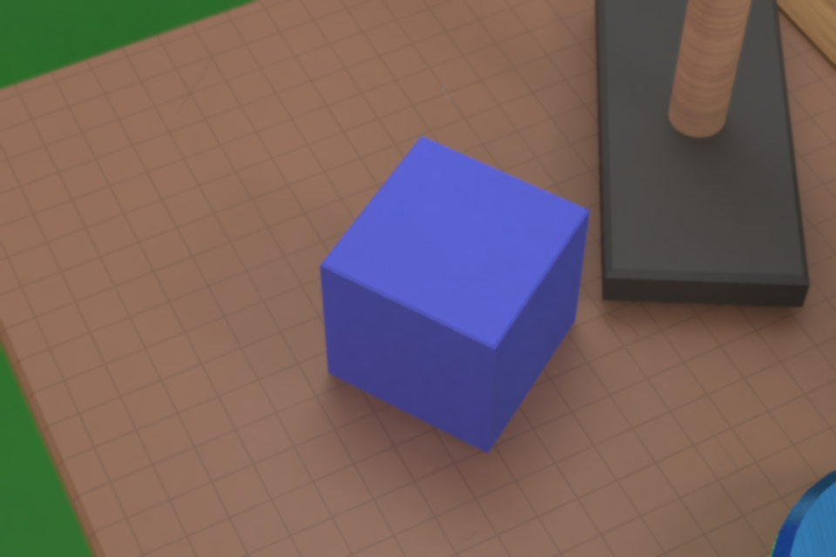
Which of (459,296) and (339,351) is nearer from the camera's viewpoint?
(459,296)

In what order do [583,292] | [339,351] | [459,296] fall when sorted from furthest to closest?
[583,292]
[339,351]
[459,296]

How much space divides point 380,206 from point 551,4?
15.1 cm

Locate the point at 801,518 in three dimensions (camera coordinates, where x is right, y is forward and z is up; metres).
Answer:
(0.095, 0.419, -0.059)

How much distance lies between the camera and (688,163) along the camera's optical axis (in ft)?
1.675

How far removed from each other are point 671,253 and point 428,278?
0.284 ft

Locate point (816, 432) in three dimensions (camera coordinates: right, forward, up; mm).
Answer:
(111, 474, -43)

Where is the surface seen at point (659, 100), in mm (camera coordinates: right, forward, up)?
(75, 526, 55)

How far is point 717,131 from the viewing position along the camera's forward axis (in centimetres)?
51.7

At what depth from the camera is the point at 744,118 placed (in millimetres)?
521

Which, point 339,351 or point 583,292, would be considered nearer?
point 339,351

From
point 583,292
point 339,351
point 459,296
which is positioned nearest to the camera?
point 459,296

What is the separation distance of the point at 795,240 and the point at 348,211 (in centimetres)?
13.4

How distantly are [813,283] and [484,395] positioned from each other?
0.119 metres

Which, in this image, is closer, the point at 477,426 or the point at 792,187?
the point at 477,426

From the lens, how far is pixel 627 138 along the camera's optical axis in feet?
1.694

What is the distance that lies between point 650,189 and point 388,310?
10.5 centimetres

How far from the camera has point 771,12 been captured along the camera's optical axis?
0.549m

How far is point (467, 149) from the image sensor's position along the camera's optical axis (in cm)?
53.6

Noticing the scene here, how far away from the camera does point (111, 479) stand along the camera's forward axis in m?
0.465

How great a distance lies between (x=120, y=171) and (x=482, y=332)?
15.6 cm

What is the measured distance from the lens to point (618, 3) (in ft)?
1.808

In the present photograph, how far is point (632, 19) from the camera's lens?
547 millimetres
